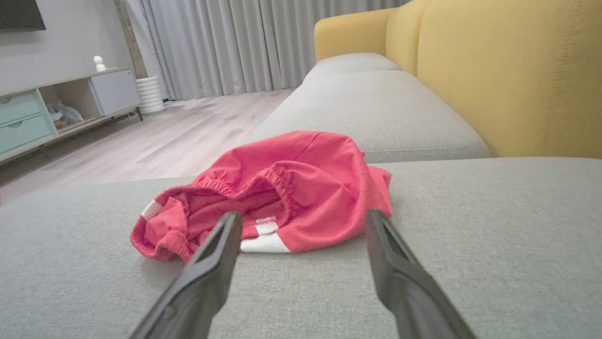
Tell me the distance from the viewpoint to the surface at x=265, y=202.
About 298mm.

Tell me if the surface at x=128, y=17 is beyond 6400mm from the camera. Write 1 for yes and 0 for no.
0

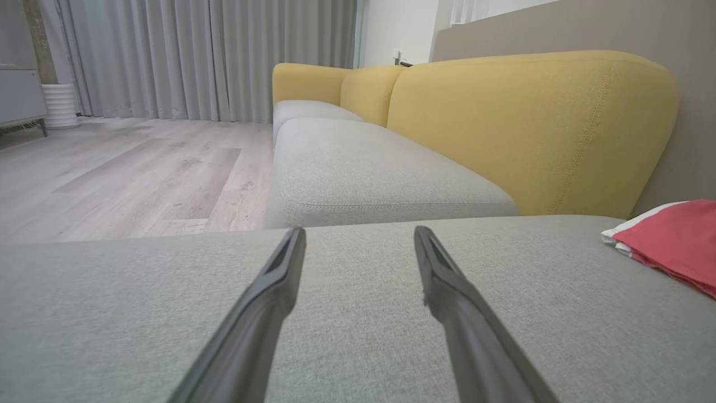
Tell me the distance from the viewpoint to the surface at x=335, y=52.
About 3220mm.

Tell me if the surface at x=430, y=85 is beyond 1800mm from the camera. Write 1 for yes and 0 for no.
0

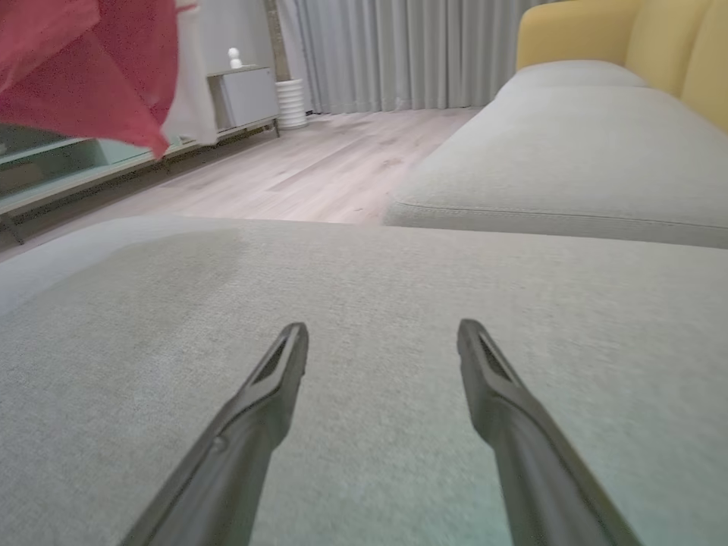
Tell me the distance from the viewpoint to the surface at x=223, y=296.
About 274mm.

Tell me if the surface at x=613, y=363 is beyond 70mm from the camera. Write 1 for yes and 0 for no.
1

